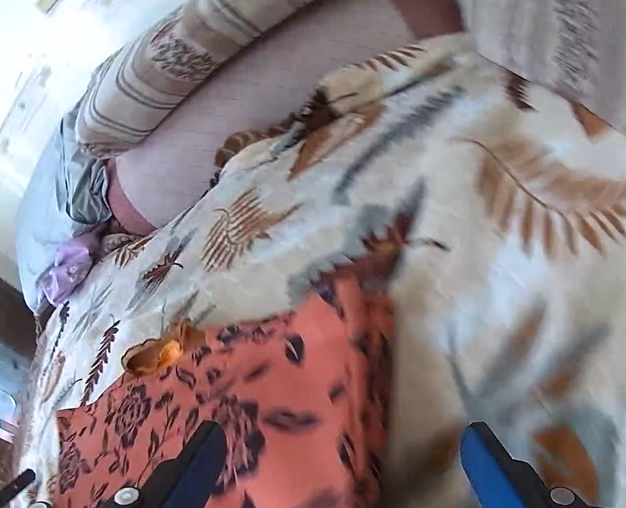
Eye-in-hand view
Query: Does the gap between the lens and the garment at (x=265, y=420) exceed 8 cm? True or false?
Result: True
